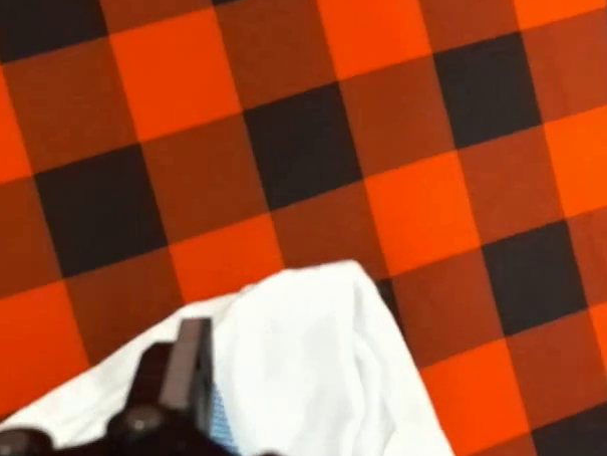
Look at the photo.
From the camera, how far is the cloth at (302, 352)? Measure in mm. roughly 266 mm
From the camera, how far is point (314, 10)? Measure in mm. roughly 287 mm
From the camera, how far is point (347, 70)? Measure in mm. roughly 290 mm
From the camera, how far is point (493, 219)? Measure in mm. roughly 303 mm
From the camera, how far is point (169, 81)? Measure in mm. roughly 274 mm
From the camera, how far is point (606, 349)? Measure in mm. roughly 314 mm
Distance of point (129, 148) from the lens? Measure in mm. roughly 271 mm
